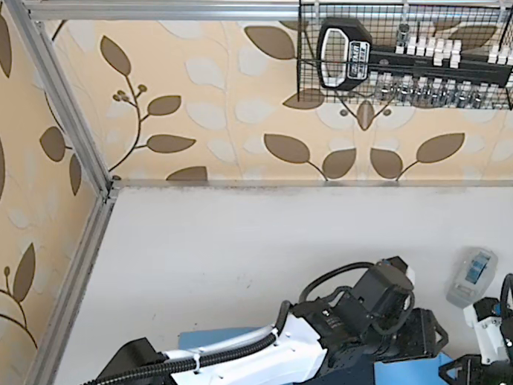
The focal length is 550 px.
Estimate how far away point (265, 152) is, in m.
1.199
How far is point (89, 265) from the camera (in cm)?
111.4
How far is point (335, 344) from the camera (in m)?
0.603
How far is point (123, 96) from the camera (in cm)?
109.7
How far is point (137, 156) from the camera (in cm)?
120.7
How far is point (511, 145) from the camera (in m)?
1.184
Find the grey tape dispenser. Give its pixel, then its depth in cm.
(473, 268), 102.1 cm
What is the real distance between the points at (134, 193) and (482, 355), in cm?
84.4
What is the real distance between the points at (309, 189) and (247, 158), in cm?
15.4
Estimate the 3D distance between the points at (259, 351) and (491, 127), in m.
0.806
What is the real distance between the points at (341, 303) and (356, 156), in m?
0.599
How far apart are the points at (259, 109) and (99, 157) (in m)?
0.392
